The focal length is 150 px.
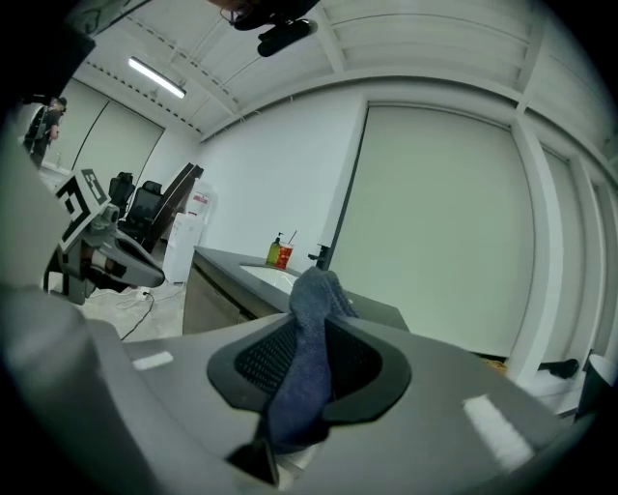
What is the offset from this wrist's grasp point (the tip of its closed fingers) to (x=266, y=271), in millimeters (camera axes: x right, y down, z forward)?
(-192, 62, 494)

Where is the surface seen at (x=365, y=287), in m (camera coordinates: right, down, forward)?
(0.337, 0.277, 0.877)

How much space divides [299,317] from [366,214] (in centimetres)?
97.7

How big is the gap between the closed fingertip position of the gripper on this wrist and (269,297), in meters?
0.25

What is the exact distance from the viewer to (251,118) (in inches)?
66.69

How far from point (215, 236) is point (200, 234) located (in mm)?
357

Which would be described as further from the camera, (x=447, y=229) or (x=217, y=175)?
(x=217, y=175)

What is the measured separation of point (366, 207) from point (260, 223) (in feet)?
2.71

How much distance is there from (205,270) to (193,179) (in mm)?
2453

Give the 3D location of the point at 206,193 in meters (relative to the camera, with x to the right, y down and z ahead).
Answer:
(-1.288, -0.611, 1.455)

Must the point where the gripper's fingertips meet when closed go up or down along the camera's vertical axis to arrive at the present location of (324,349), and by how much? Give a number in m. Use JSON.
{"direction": "down", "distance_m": 0.028}

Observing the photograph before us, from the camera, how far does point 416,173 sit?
84.5cm

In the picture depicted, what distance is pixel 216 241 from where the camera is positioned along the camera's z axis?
1355 mm

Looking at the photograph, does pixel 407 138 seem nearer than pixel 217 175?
Yes

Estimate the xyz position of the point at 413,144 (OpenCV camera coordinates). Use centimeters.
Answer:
(80.2, -79.7, 87.4)

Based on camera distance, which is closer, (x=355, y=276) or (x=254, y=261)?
(x=254, y=261)

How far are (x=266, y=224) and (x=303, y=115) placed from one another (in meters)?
1.22

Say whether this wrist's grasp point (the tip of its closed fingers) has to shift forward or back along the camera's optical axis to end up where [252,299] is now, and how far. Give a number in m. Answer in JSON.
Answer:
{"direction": "forward", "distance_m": 0.237}

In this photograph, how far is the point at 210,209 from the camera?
1.55m

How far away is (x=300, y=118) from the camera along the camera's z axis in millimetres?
1210

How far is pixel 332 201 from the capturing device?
912mm

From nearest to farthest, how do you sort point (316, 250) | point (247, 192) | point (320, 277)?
point (320, 277) → point (316, 250) → point (247, 192)

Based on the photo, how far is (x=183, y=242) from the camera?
1330 millimetres

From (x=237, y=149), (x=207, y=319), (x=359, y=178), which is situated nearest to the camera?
(x=207, y=319)

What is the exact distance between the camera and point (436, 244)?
730mm

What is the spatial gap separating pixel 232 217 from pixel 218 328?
1175 mm

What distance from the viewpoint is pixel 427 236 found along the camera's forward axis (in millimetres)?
764
